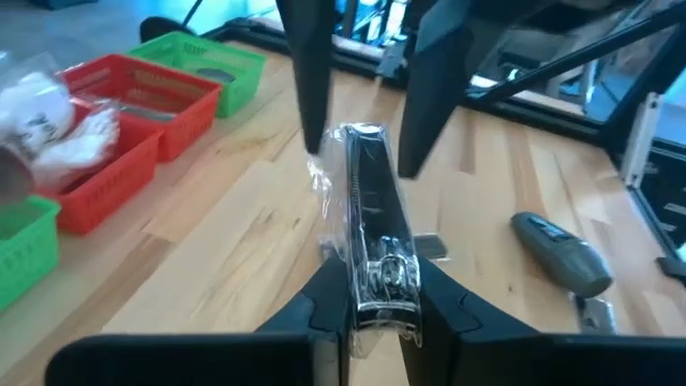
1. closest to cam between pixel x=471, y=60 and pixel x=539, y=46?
Pixel x=471, y=60 is the nearer one.
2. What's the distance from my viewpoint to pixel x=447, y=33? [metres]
Somewhere near 0.114 m.
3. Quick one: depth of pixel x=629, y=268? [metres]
It's about 0.381 m away.
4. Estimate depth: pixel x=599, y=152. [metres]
Looks like 0.592 m.
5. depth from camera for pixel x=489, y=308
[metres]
Around 0.067 m.
